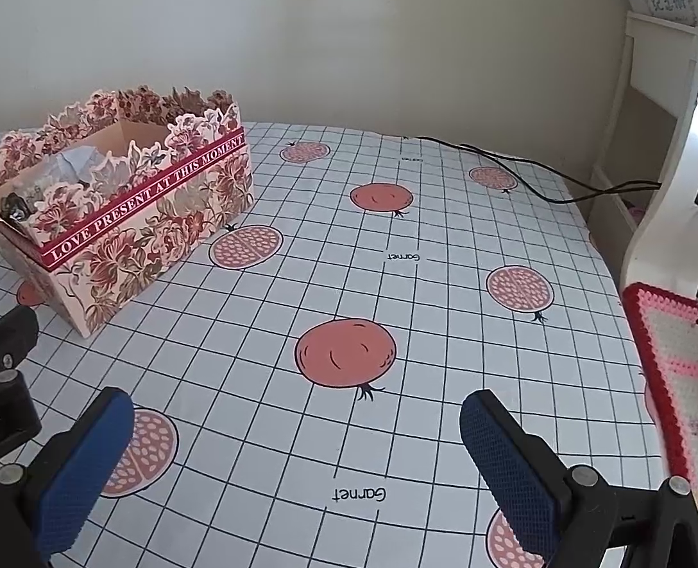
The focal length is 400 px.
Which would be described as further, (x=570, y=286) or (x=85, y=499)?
(x=570, y=286)

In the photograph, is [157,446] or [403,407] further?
[403,407]

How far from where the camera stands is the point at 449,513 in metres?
0.20

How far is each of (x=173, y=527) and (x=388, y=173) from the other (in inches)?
17.25

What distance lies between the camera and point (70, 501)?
0.06m

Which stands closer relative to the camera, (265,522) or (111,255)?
(265,522)

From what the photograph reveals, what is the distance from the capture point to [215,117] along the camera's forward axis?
31.6 cm

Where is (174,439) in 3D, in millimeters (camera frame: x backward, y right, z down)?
(-217, -107, 99)

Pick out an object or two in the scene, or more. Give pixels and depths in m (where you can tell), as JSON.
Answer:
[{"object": "gridded pomegranate-print tablecloth", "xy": [351, 271], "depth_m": 0.345}, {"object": "black cable", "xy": [554, 200]}, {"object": "white shelf", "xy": [684, 142]}, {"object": "crocheted mat", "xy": [684, 399]}]

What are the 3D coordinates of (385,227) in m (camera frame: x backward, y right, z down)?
(-0.398, 0.037, -0.057)

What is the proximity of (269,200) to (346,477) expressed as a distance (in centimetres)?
30.6

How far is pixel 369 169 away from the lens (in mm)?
491

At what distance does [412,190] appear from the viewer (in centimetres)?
45.6

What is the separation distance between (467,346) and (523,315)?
0.07 meters

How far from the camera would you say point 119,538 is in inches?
6.39

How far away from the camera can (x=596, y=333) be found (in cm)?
30.5

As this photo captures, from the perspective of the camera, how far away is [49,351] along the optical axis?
0.816ft

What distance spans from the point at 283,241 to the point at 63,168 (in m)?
0.26
